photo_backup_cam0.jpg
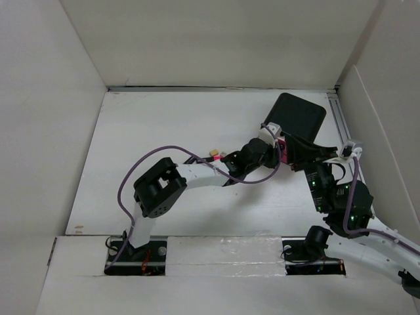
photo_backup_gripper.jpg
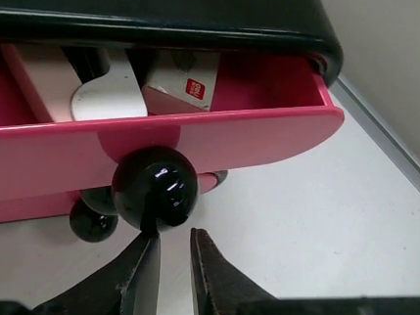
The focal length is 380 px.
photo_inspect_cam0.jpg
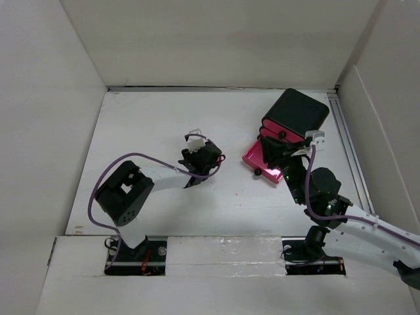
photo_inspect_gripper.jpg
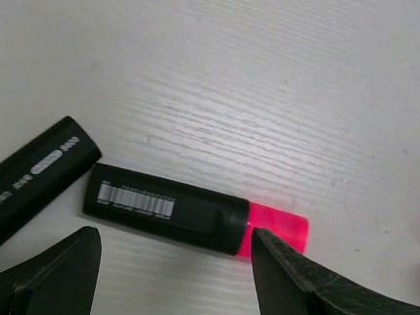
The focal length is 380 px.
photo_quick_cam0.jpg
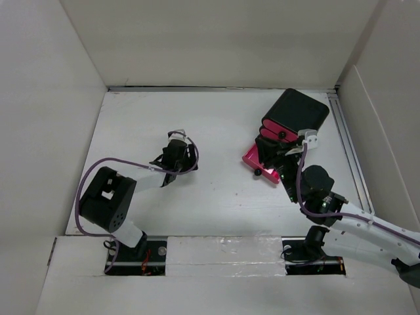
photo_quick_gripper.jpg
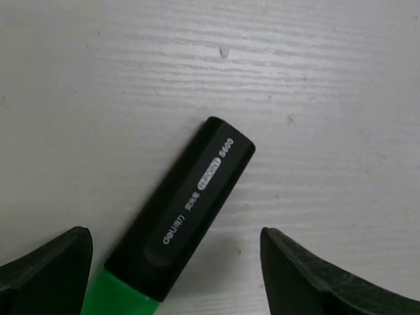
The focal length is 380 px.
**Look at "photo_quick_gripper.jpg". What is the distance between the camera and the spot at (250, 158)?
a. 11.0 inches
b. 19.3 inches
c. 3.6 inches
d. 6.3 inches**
d. 6.3 inches

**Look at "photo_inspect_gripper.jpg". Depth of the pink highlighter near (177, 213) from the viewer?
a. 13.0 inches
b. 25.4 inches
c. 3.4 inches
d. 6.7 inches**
d. 6.7 inches

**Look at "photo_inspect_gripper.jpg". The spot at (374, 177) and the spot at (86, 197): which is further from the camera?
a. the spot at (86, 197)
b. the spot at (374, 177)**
b. the spot at (374, 177)

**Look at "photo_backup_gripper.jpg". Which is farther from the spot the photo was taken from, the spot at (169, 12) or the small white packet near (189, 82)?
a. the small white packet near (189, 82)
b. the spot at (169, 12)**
a. the small white packet near (189, 82)

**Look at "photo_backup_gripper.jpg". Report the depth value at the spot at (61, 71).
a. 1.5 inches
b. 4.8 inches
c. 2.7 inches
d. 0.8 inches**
b. 4.8 inches

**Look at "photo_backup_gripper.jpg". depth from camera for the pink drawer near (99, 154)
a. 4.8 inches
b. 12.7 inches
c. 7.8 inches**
a. 4.8 inches

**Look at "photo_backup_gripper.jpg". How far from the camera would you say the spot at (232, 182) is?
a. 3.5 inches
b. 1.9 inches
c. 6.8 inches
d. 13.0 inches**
d. 13.0 inches

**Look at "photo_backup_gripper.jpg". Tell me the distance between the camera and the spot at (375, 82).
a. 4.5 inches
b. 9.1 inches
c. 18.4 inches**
c. 18.4 inches

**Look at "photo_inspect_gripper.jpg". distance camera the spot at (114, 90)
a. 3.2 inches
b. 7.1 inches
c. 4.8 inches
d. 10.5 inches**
b. 7.1 inches

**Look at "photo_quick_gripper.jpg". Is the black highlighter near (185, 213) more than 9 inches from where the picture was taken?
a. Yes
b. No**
b. No

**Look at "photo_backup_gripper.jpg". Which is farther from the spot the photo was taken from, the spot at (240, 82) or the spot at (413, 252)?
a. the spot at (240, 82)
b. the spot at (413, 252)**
b. the spot at (413, 252)

